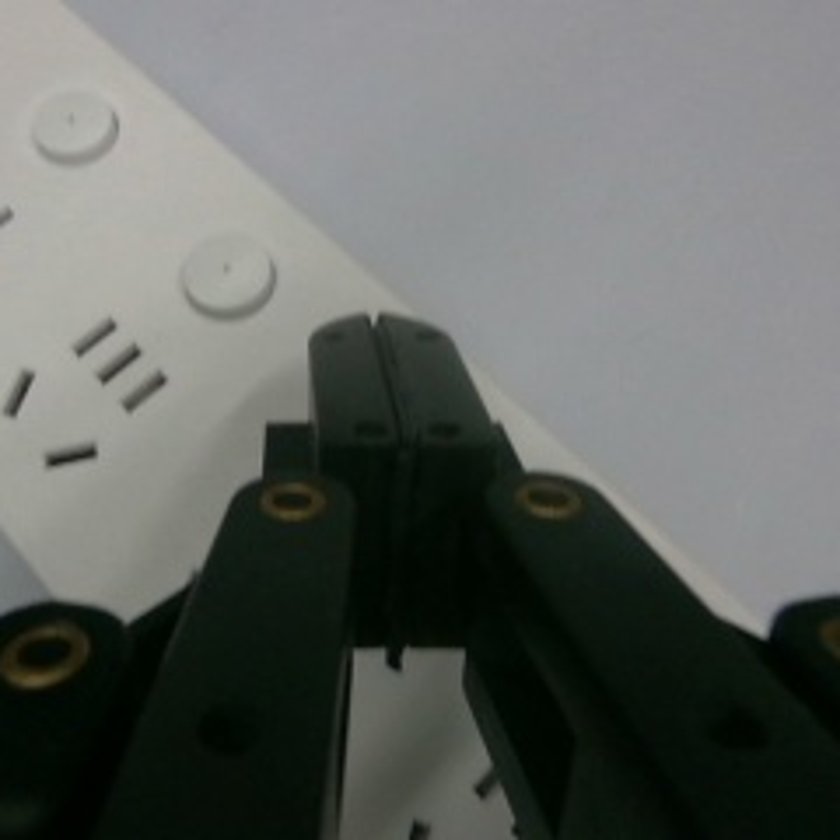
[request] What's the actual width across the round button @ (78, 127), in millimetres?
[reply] 15 millimetres
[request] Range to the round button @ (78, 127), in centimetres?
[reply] 13.2 centimetres
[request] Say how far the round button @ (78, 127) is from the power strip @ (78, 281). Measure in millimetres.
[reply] 30 millimetres
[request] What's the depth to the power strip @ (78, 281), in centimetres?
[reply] 12.3 centimetres
